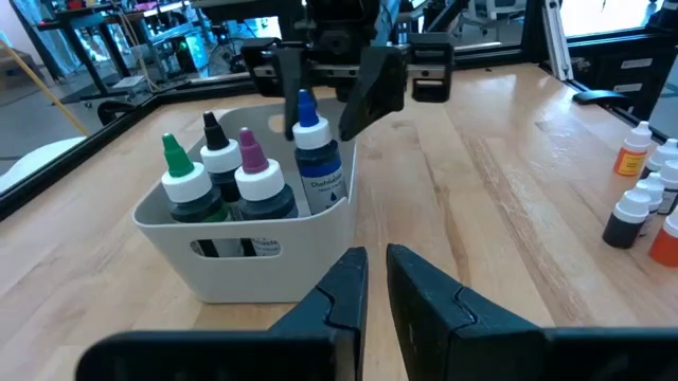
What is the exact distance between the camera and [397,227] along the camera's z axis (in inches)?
11.81

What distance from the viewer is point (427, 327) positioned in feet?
0.232

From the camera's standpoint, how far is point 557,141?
380mm

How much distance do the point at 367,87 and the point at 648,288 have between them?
0.230 meters

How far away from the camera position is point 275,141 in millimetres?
374

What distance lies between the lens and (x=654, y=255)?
0.771 feet

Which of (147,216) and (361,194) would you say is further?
(361,194)

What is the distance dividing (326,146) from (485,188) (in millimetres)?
167

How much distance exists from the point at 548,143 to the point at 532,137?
0.022m

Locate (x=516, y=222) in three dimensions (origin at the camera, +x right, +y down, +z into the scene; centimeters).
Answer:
(14.5, 2.3, 28.4)

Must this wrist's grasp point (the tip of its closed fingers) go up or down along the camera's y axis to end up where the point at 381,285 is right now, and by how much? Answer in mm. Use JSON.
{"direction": "down", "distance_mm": 47}

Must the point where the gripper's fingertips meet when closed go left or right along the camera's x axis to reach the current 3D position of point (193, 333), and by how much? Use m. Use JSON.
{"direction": "left", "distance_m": 0.026}

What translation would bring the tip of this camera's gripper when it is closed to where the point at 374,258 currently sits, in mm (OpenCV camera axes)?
(16, 32, 163)

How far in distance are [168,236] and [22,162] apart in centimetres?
139.7

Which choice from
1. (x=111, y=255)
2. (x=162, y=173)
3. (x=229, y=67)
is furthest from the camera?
(x=229, y=67)

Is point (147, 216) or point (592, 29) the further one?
point (592, 29)

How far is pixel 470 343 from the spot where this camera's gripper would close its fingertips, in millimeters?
58

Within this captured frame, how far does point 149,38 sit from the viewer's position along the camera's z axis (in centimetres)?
377.8

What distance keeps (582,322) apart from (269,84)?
30.3cm

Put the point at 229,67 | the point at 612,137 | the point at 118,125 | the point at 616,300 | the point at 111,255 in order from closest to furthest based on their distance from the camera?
the point at 616,300
the point at 111,255
the point at 612,137
the point at 118,125
the point at 229,67

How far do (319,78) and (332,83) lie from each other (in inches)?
0.46

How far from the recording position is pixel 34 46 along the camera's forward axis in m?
4.387

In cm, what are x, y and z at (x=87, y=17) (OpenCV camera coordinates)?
(-257.6, -179.7, 344.0)

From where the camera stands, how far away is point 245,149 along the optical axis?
0.196 m

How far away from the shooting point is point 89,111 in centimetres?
369.9

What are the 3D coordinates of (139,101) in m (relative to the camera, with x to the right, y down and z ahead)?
(-0.399, -0.185, 0.672)
